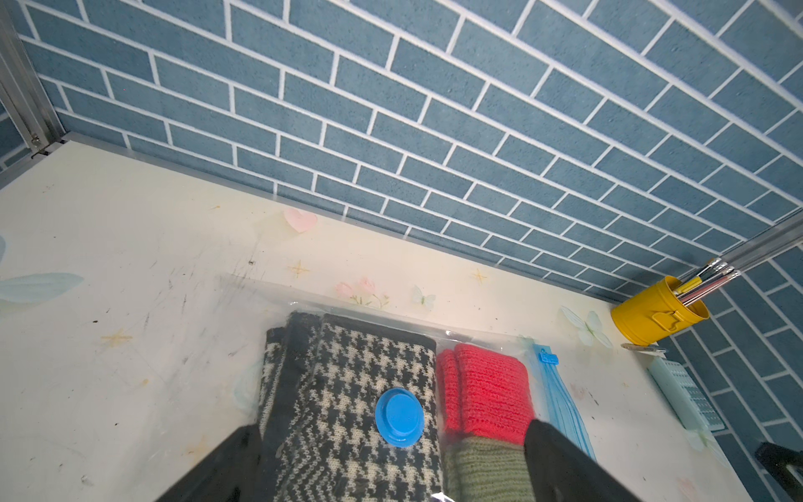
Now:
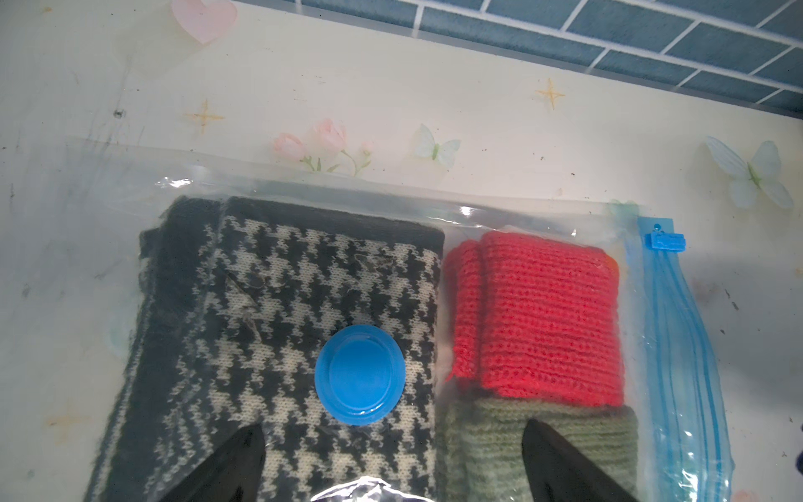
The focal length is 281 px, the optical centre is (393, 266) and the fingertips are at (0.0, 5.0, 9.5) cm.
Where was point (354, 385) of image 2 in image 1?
[400, 420]
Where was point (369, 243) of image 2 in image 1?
[400, 343]
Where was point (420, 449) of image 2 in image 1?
[435, 467]
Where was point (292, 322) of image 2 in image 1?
[361, 384]
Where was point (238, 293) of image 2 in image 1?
[333, 364]
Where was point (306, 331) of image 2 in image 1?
[368, 390]
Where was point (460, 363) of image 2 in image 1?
[450, 418]
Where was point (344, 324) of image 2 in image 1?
[388, 387]
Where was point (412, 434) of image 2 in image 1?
[430, 456]
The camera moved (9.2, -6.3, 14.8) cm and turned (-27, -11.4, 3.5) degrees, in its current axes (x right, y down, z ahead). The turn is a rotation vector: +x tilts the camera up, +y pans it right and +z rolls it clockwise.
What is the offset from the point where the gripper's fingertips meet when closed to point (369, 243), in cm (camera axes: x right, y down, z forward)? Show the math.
In image 1: (400, 343)
Lens distortion: small
Corrected for the turn = (400, 343) rotated by (27, 11.4, -3.5) degrees = (458, 205)
Shift in x = 458 − 369 = 89 px
Pixels from centre = 458 − 393 = 65 px
Depth = (focal length × move right − pixels from centre × move ahead) ÷ shift = (281 × 9.2 − 65 × 14.8) ÷ 89 = (2585.2 − 962) ÷ 89 = 1623.2 ÷ 89 = 18.2 cm
Right of the camera = (x − centre x) × depth ÷ focal length = (369 − 393) × 18.2 ÷ 281 = -1.6 cm
Down from the camera = (y − centre y) × depth ÷ focal length = (243 − 266) × 18.2 ÷ 281 = -1.5 cm
Offset = (right, down, depth) − fingertips = (-1.6, -1.5, 18.2) − (0.0, 5.0, 9.5) = (-1.6, -6.5, 8.7) cm
Between the fingers? no
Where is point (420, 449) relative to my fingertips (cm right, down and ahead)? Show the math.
In image 1: (435, 467)
Lens distortion: small
Corrected for the turn = (435, 467) rotated by (27, 11.4, -3.5) degrees = (489, 309)
Shift in y = 309 − 449 = -140 px
Pixels from centre = 309 − 266 = 43 px
Depth = (focal length × move down − pixels from centre × move ahead) ÷ shift = (281 × (-6.3) − 43 × 14.8) ÷ (-140) = (-1770.3 − 636.4) ÷ (-140) = -2406.7 ÷ (-140) = 17.2 cm
Right of the camera ≈ 1.7 cm
Down from the camera ≈ 10.4 cm
Offset = (right, down, depth) − fingertips = (1.7, 10.4, 17.2) − (0.0, 5.0, 9.5) = (1.7, 5.4, 7.7) cm
Between the fingers? no
